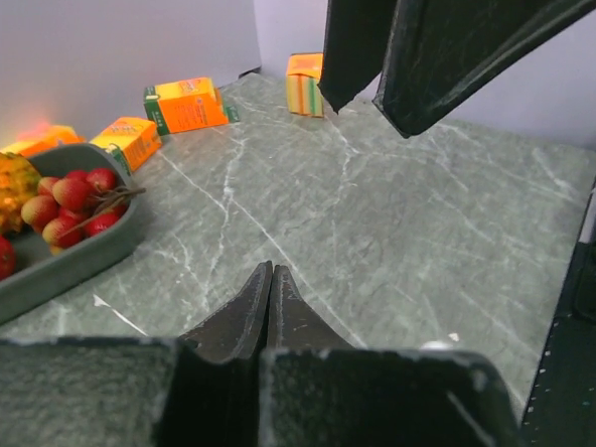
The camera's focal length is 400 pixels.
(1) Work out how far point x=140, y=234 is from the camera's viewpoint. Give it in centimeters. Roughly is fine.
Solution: It's 52cm away.
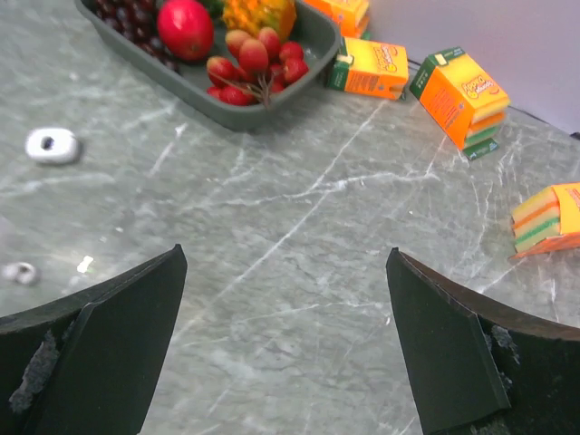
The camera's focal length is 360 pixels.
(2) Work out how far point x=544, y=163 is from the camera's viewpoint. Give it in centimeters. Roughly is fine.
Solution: It's 56cm away.
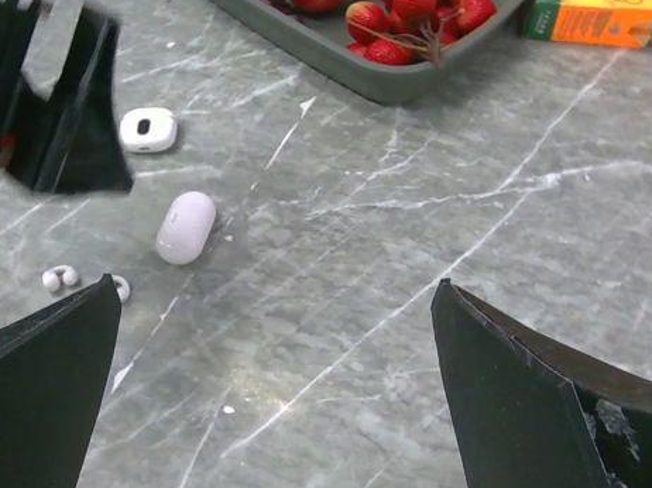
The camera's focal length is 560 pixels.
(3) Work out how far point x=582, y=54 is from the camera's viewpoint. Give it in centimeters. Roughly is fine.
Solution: It's 57cm away.
